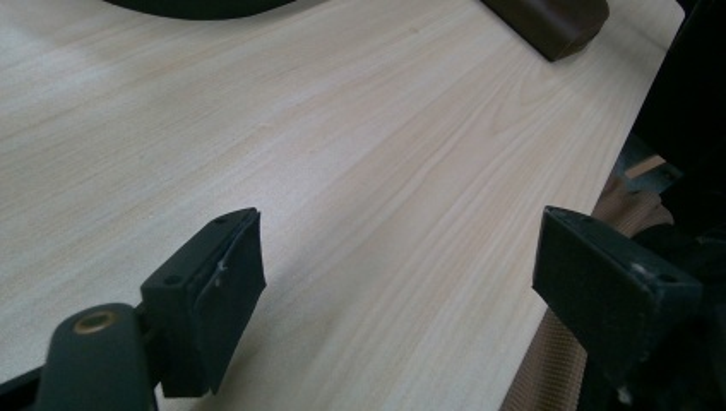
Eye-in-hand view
> Distance from camera to the spot at (606, 353): does it exceed 3 cm?
A. Yes
B. No
A
> Distance from camera to the spot at (370, 83): does it exceed 11 cm?
A. No
B. Yes
B
> Distance from camera to the spot at (334, 28): does it exceed 10 cm?
A. Yes
B. No
A
> Distance from camera to the spot at (218, 76): does it exceed 35 cm?
A. Yes
B. No
B
